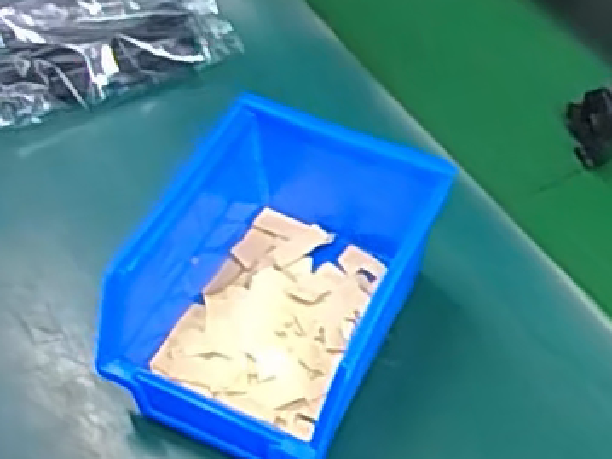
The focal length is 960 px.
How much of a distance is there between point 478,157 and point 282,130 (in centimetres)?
15.3

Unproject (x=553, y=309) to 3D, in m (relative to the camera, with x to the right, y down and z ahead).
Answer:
(0.114, 0.037, 0.441)

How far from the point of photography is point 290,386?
1.382 ft

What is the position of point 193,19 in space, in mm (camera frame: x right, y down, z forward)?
(-66, -123, 574)

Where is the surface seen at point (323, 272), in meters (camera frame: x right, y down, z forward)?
(0.008, 0.021, 0.462)

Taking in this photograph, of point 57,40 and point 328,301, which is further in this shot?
point 57,40

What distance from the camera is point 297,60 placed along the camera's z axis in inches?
22.25

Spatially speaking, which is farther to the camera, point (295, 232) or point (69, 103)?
point (69, 103)

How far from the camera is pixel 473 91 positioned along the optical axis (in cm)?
58.6

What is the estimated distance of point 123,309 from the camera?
0.400 metres

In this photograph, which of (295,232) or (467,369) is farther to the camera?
(295,232)

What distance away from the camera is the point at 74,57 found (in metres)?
0.543

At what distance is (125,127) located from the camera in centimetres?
55.2

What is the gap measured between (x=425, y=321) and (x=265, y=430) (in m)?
0.105

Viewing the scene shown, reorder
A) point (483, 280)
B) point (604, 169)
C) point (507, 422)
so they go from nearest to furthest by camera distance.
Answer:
1. point (507, 422)
2. point (483, 280)
3. point (604, 169)

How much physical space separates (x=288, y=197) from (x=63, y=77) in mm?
155

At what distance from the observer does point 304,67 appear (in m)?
0.561

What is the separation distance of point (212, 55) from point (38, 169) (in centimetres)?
11.9

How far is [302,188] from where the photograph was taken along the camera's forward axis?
47.5 cm

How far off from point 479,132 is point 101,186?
0.220m

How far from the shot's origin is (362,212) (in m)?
0.485

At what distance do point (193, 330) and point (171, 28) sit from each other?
212 millimetres

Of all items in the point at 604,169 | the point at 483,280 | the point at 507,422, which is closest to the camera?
the point at 507,422
